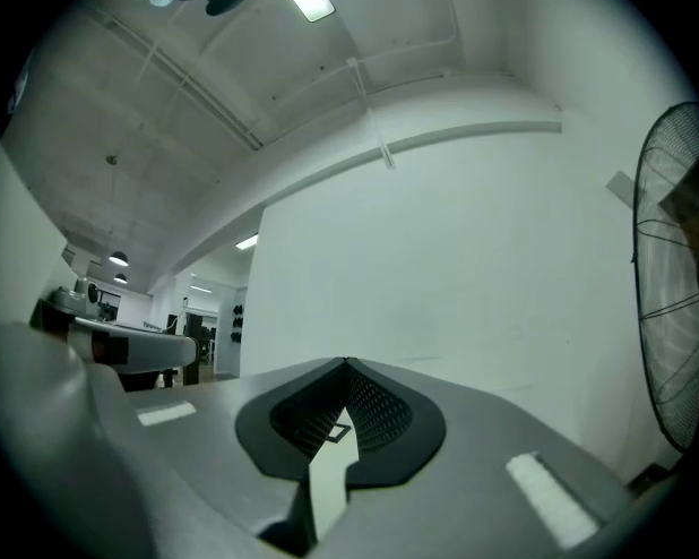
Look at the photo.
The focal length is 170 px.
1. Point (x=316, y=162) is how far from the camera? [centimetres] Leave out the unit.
101.9
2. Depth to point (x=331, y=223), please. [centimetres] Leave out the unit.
84.2
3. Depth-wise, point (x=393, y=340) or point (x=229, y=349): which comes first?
point (x=393, y=340)
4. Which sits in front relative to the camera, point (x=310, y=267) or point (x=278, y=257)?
point (x=310, y=267)
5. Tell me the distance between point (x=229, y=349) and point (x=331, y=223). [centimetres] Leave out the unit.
415.0
